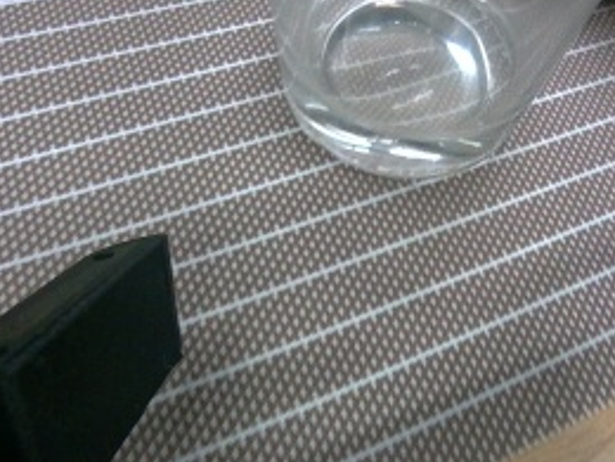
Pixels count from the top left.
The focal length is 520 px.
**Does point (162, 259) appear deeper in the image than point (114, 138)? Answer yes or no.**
No.

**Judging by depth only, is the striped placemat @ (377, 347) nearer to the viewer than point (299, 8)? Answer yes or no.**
Yes.

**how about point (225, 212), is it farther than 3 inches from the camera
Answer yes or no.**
Yes.

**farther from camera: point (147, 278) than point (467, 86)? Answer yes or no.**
No.

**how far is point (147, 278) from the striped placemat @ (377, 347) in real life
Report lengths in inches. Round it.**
Approx. 2 inches.

